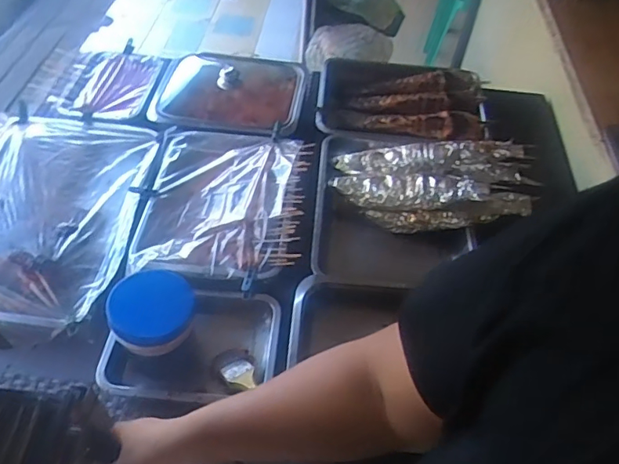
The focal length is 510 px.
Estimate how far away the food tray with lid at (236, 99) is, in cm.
124.1
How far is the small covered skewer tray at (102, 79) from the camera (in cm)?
122.4
